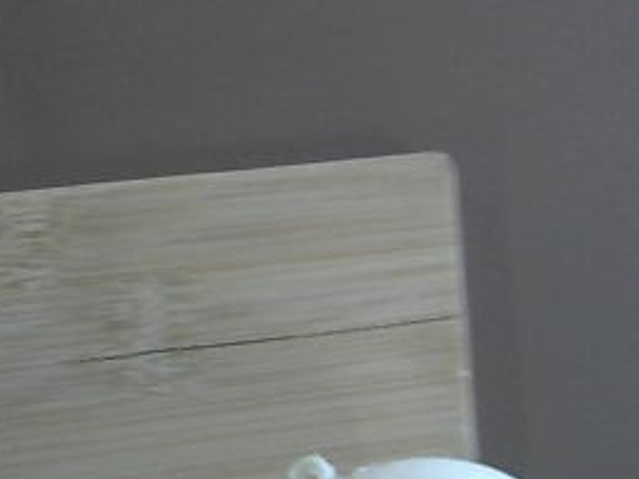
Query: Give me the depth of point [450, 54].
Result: 0.246 m
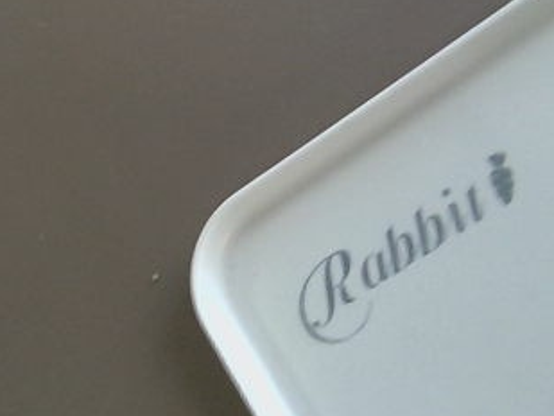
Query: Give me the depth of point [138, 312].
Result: 0.315 m
